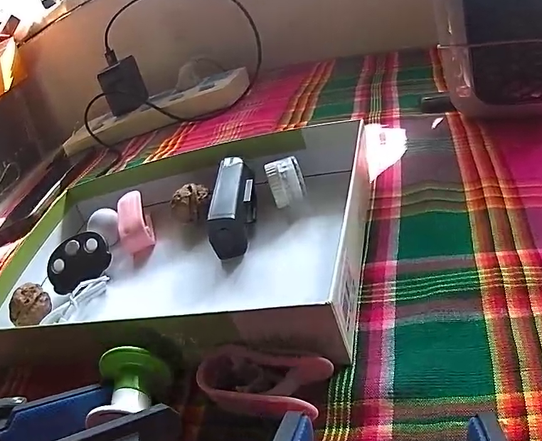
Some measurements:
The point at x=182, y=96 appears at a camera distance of 49.4 centimetres.
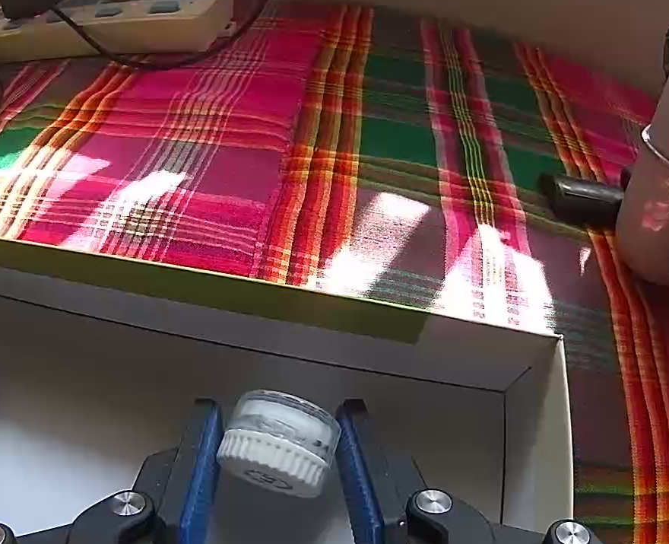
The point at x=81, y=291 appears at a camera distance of 12.5 centimetres.
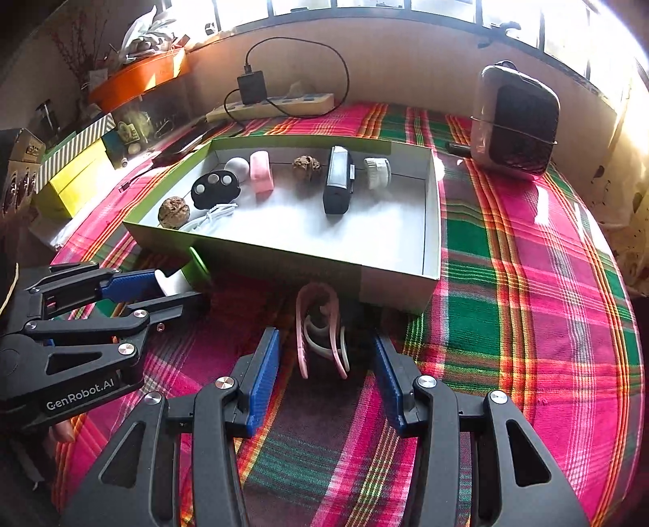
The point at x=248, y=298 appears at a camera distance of 15.0 centimetres.
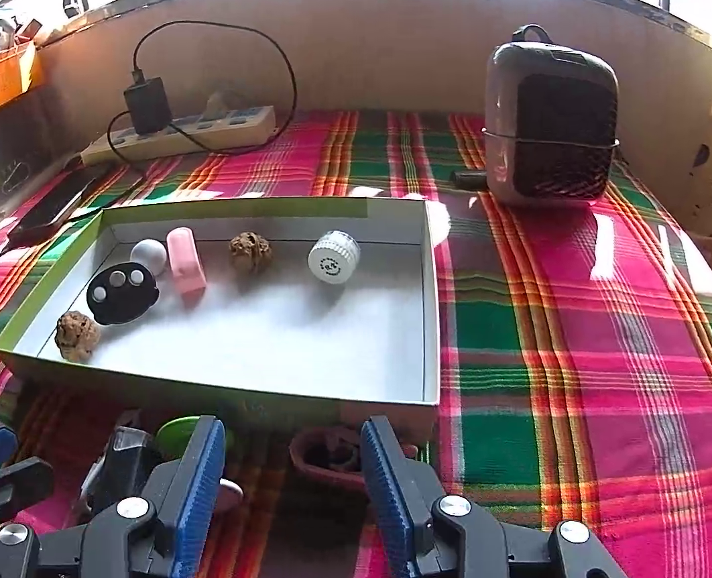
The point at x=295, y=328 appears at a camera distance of 22.2 centimetres.
